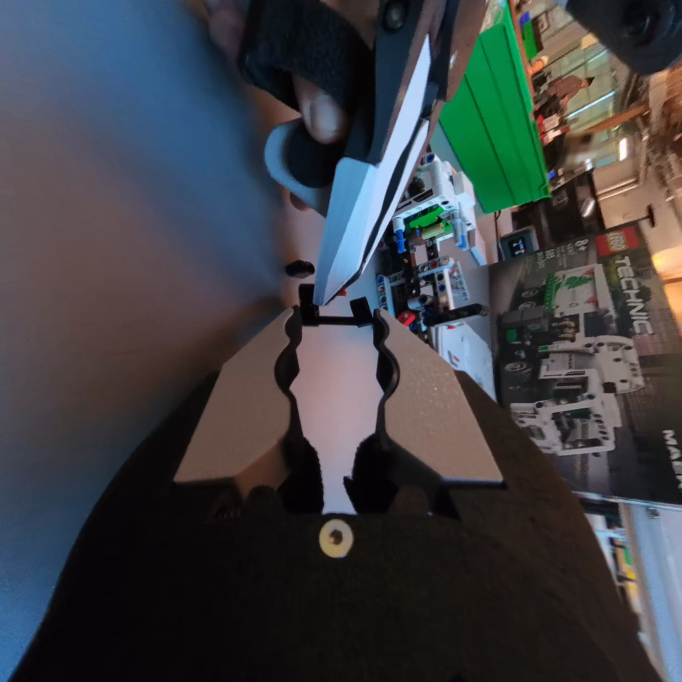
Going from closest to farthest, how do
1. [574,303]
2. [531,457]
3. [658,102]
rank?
[531,457] < [574,303] < [658,102]

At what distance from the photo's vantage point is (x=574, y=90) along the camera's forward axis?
451.3 cm

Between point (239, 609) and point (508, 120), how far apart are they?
0.559 meters

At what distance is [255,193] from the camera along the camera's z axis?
15.2 cm

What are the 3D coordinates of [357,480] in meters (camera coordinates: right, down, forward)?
(0.010, 0.083, 0.169)

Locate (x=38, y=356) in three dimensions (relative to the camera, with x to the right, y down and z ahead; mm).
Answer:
(-88, 4, 83)

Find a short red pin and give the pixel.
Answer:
(342,292)

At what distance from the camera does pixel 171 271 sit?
0.373 feet

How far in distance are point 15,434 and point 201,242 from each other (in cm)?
8.7

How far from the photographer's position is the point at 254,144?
155mm

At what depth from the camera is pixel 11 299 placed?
3.18 inches

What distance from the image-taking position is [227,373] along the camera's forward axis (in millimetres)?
92

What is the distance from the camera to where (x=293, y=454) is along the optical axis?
0.239ft

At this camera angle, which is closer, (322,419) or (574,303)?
(322,419)

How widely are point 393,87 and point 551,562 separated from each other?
0.126 metres

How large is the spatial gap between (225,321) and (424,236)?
0.170 meters

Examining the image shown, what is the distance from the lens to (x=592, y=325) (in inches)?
14.55

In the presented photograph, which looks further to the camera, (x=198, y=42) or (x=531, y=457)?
(x=198, y=42)

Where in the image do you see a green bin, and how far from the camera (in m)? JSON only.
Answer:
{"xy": [491, 111], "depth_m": 0.396}
